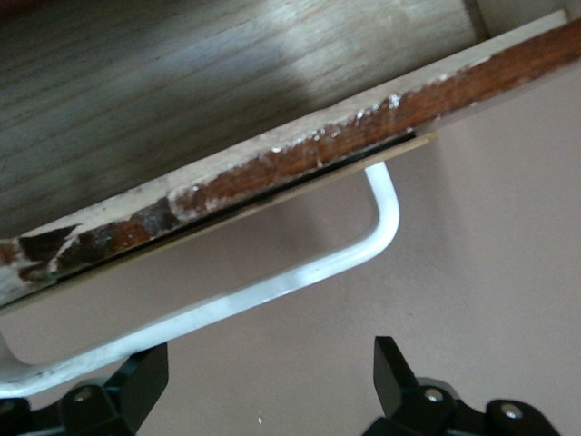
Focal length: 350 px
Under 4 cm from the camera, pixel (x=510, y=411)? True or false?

false

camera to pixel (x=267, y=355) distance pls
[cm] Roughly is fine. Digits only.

28

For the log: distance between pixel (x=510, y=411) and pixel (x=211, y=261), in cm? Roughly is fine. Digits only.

22

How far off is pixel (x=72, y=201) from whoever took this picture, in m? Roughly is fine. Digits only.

0.23

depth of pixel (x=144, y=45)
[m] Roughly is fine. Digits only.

0.22

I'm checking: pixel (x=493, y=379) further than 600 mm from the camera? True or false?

false

